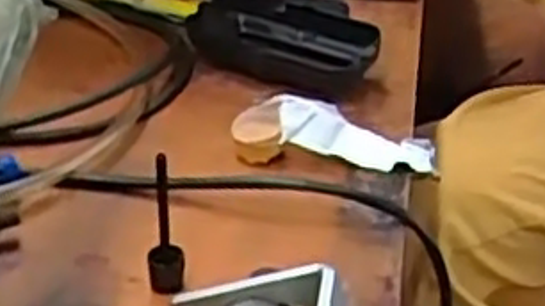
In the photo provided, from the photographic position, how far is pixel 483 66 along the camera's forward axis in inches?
45.56

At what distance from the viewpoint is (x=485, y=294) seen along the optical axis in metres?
0.761

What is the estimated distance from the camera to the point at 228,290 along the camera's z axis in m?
0.356

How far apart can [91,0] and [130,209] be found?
22.9cm

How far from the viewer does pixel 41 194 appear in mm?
532

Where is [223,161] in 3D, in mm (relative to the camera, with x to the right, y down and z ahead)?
(-24, 4, 556)

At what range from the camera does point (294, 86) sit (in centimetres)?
61.9

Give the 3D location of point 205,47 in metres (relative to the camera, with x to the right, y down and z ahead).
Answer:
(-0.039, -0.063, 0.661)

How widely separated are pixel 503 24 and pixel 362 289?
0.745 metres

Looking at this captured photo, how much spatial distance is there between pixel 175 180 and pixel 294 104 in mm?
72

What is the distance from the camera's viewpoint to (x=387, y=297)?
465mm

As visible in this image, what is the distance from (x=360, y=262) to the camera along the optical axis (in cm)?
48.7

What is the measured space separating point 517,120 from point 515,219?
9.8 cm

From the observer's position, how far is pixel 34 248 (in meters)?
0.502

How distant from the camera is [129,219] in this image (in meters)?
0.516

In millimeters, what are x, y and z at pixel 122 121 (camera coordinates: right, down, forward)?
(-78, -16, 582)
